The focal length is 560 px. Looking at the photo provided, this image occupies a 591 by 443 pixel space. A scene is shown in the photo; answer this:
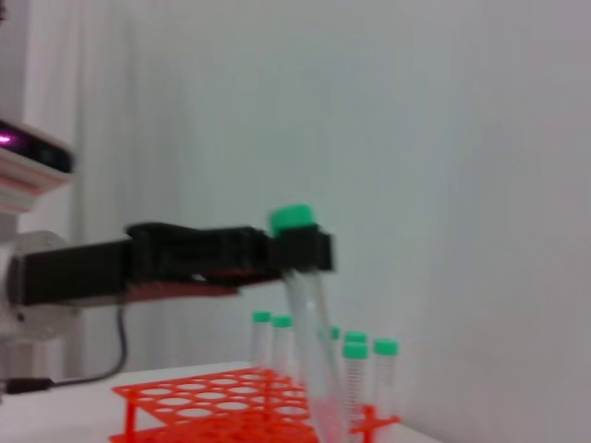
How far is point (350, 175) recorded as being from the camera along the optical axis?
717 millimetres

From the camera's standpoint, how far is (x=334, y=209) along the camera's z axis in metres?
0.732

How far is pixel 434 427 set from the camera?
59.0cm

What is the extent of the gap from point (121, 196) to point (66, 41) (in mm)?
316

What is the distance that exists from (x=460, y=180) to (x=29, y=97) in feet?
2.743

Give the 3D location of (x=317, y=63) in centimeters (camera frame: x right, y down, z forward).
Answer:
(2.1, -22.1, 77.5)

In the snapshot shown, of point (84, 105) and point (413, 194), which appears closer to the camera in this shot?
point (413, 194)

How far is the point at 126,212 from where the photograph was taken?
1.124 meters

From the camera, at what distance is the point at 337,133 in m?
0.740

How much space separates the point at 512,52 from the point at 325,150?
0.276 meters

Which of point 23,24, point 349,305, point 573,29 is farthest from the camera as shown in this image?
point 23,24

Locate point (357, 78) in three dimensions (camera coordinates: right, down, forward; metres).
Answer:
(0.072, -0.184, 0.717)

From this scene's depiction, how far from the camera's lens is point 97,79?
111.3cm

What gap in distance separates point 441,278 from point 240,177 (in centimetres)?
40.8

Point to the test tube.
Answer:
[310, 370]

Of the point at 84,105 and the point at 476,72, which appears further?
the point at 84,105

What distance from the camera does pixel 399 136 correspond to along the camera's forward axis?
660mm

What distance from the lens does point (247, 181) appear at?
2.889ft
